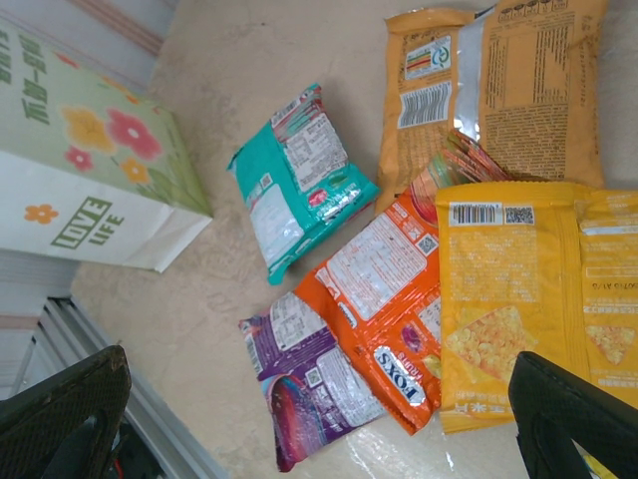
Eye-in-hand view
The distance between the lens and the point at x=581, y=319 is 20.9 centimeters.
The direct distance between the point at x=581, y=319 and the point at x=320, y=309 works out to 16.4 centimeters.
The z-distance from the camera to the point at x=320, y=309 is 29.5 centimeters.
